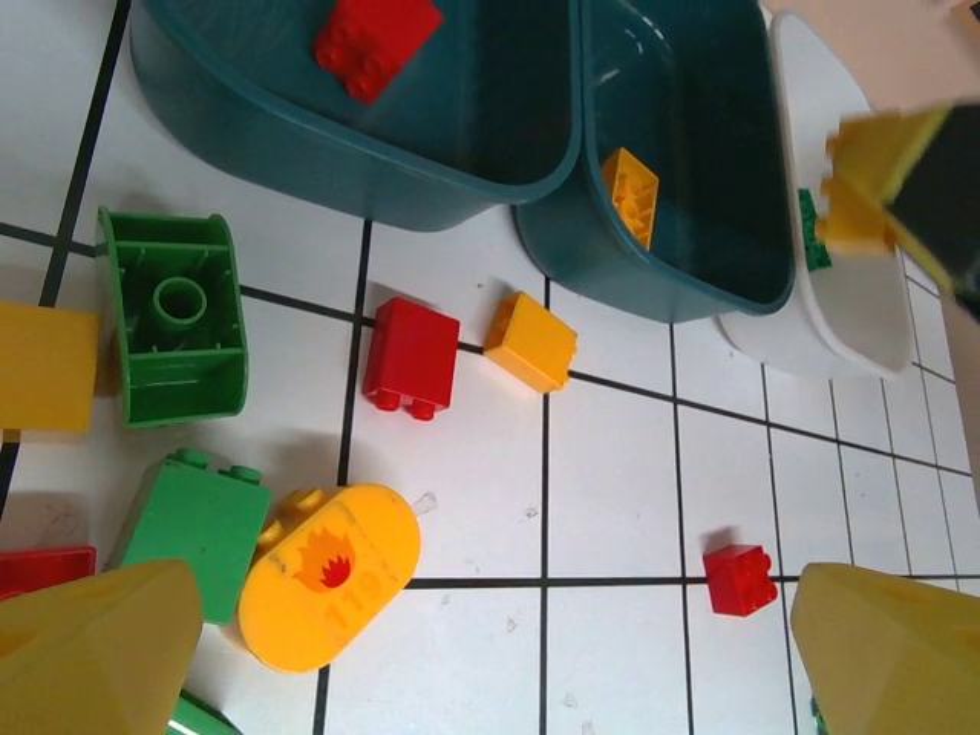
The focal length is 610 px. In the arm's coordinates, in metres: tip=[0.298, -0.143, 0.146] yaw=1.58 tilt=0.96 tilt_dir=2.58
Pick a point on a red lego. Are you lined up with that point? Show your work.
Red lego: pixel (409, 371)
Where the gripper would land if it went straight down: (270, 573)
Offset right in the image ≈ 0.050 m
Offset up in the image ≈ 0.074 m
Image right, in the arm's axes = (cos(yaw), sin(yaw)) = (cos(1.58), sin(1.58)) = (-0.009, 1.000)
Image up, in the arm's axes = (-sin(yaw), cos(yaw)) = (-1.000, -0.009)
Move = offset right × image right + offset up × image up = 0.050 × (-0.009, 1.000) + 0.074 × (-1.000, -0.009) = (-0.074, 0.049) m
Goal = tip + move = (0.298, -0.143) + (-0.074, 0.049) = (0.224, -0.094) m
Length of the move = √((-0.074)² + 0.049²) = 0.089 m
Lined up (within 0.02 m)? 0.089 ≥ 0.02, so no
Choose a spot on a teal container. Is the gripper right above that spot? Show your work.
Teal container: pixel (475, 130)
Where the gripper would land if it went straight down: (270, 573)
Offset right in the image ≈ 0.080 m
Offset up in the image ≈ 0.198 m
Image right, in the arm's axes = (cos(yaw), sin(yaw)) = (cos(1.58), sin(1.58)) = (-0.009, 1.000)
Image up, in the arm's axes = (-sin(yaw), cos(yaw)) = (-1.000, -0.009)
Move = offset right × image right + offset up × image up = 0.080 × (-0.009, 1.000) + 0.198 × (-1.000, -0.009) = (-0.199, 0.078) m
Goal = tip + move = (0.298, -0.143) + (-0.199, 0.078) = (0.099, -0.065) m
Length of the move = √((-0.199)² + 0.078²) = 0.214 m
Lined up (within 0.02 m)? 0.214 ≥ 0.02, so no
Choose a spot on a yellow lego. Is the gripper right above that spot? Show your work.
Yellow lego: pixel (529, 340)
Where the gripper would land if it went straight down: (270, 573)
Offset right in the image ≈ 0.110 m
Offset up in the image ≈ 0.098 m
Image right, in the arm's axes = (cos(yaw), sin(yaw)) = (cos(1.58), sin(1.58)) = (-0.009, 1.000)
Image up, in the arm's axes = (-sin(yaw), cos(yaw)) = (-1.000, -0.009)
Move = offset right × image right + offset up × image up = 0.110 × (-0.009, 1.000) + 0.098 × (-1.000, -0.009) = (-0.099, 0.109) m
Goal = tip + move = (0.298, -0.143) + (-0.099, 0.109) = (0.199, -0.034) m
Length of the move = √((-0.099)² + 0.109²) = 0.147 m
Lined up (within 0.02 m)? 0.147 ≥ 0.02, so no
